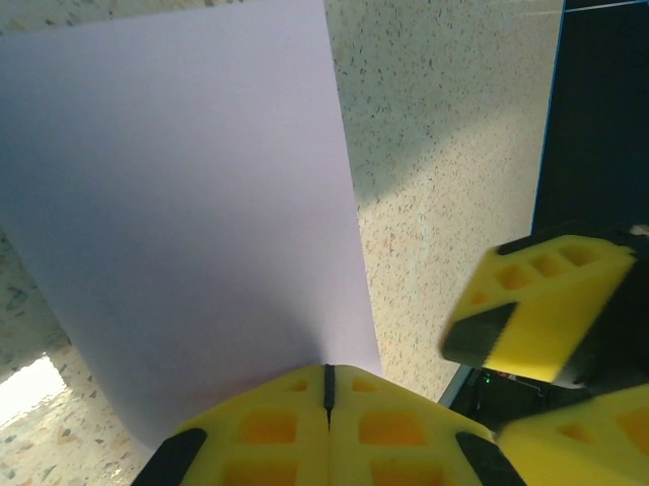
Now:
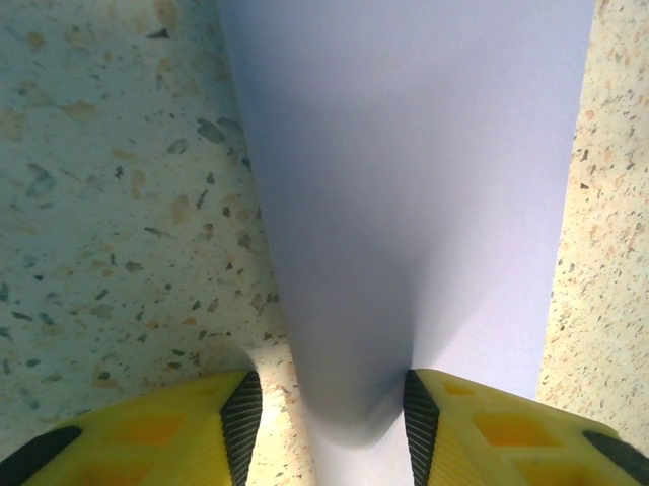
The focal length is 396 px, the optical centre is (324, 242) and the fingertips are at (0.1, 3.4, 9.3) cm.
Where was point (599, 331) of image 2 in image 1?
[387, 306]
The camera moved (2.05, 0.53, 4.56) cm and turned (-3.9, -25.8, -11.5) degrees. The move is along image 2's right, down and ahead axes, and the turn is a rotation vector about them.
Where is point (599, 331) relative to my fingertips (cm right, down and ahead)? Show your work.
Same point in image 1: (387, 306)
Lens distortion: small, but the parallax is too slight for a reliable depth
Depth ≈ 15.6 cm
Right of the camera ≈ 11.0 cm
Down from the camera ≈ 3.6 cm
Offset = (right, down, depth) - fingertips = (11.0, 3.6, 15.6) - (0.1, 3.4, 9.3) = (10.9, 0.2, 6.3) cm
Would closing now pinch that exact spot? no
